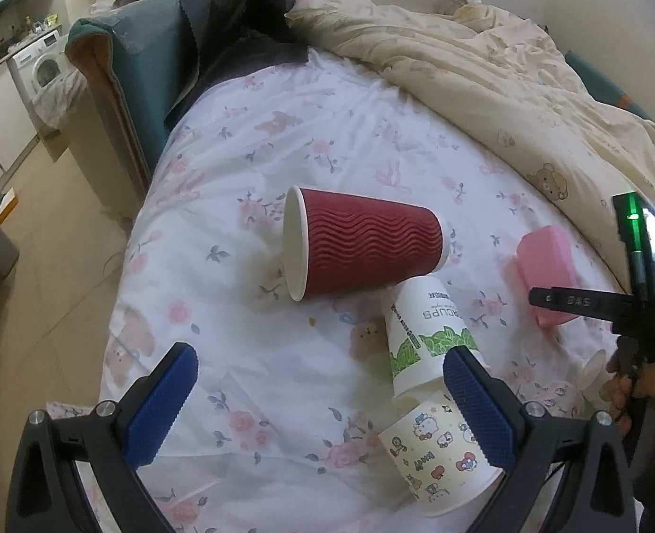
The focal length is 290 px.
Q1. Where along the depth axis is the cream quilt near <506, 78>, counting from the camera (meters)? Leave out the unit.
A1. 0.463

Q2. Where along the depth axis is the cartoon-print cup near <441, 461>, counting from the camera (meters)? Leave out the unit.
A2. 0.130

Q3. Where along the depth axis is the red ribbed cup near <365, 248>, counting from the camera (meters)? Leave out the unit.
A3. 0.200

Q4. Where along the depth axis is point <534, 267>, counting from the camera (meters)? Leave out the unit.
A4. 0.249

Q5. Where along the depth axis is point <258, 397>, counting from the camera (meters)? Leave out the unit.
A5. 0.193

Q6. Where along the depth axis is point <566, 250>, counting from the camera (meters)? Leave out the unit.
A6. 0.229

